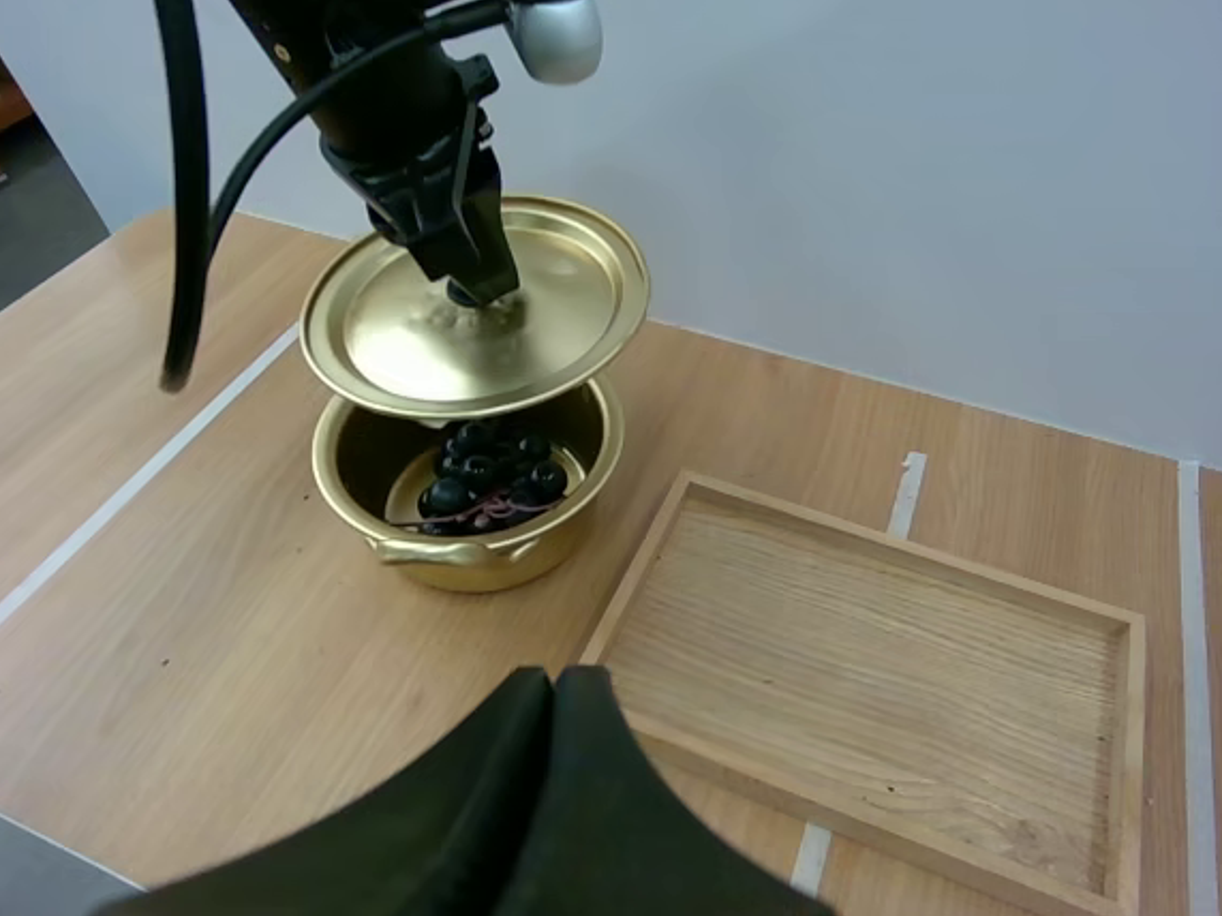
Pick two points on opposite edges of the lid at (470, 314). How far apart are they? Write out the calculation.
Real size ≈ 16.7 cm
Opposite edges: (308, 361), (644, 264)
Size in pixels = sqrt((644 - 308)^2 + (361 - 264)^2) = 350 px
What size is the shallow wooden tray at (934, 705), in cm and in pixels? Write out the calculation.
Real size ≈ 26.0 cm
Opposite edges: (626, 577), (1140, 786)
Size in pixels = sqrt((1140 - 626)^2 + (786 - 577)^2) = 555 px
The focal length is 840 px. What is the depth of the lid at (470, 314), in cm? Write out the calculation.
Depth = focal length * real size / size in pixels = 840 * 16.7 / 350 = 40.1 cm
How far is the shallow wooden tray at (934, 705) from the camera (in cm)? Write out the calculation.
Depth = focal length * real size / size in pixels = 840 * 26.0 / 555 = 39.4 cm
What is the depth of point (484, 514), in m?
0.421
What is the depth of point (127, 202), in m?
0.766
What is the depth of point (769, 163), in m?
0.496
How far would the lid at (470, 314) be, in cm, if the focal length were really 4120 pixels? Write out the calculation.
Depth = focal length * real size / size in pixels = 4120 * 16.7 / 350 = 196.6 cm
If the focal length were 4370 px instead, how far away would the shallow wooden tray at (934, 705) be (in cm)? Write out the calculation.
Depth = focal length * real size / size in pixels = 4370 * 26.0 / 555 = 204.7 cm
